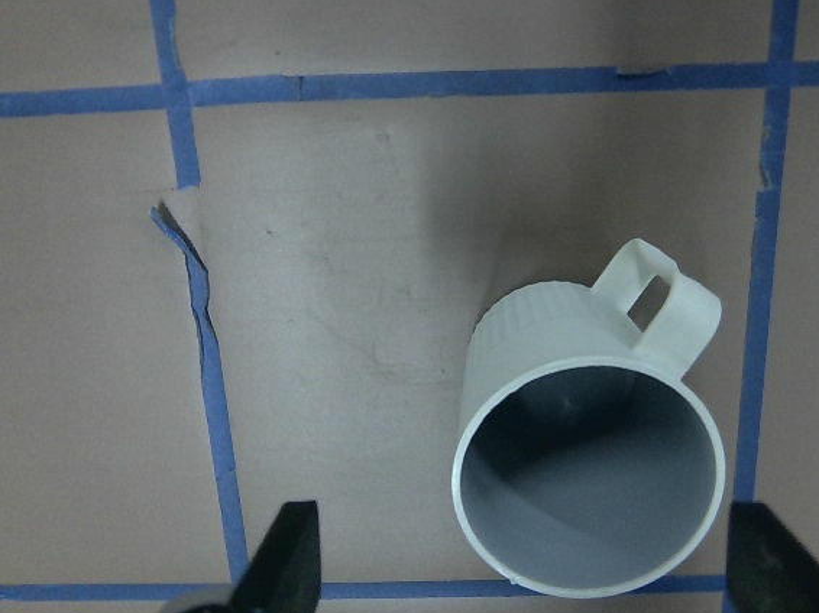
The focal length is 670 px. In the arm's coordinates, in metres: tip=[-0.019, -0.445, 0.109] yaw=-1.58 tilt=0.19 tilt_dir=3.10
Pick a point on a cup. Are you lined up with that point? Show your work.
Cup: pixel (586, 480)
Where the gripper would land: (498, 332)
Gap right in the image ≈ 0.030 m
Gap up in the image ≈ -0.044 m
Image right, in the arm's axes = (cos(yaw), sin(yaw)) = (cos(-1.58), sin(-1.58)) = (-0.009, -1.000)
Image up, in the arm's axes = (-sin(yaw), cos(yaw)) = (1.000, -0.009)
Move = gap right · image right + gap up · image up = 0.030 · (-0.009, -1.000) + (-0.044) · (1.000, -0.009) = (-0.044, -0.030) m
Target = tip + move = (-0.019, -0.445) + (-0.044, -0.030) = (-0.063, -0.475) m
Distance to move = √((-0.044)² + (-0.030)²) = 0.053 m
Lined up (within 0.02 m)? 0.053 ≥ 0.02, so no
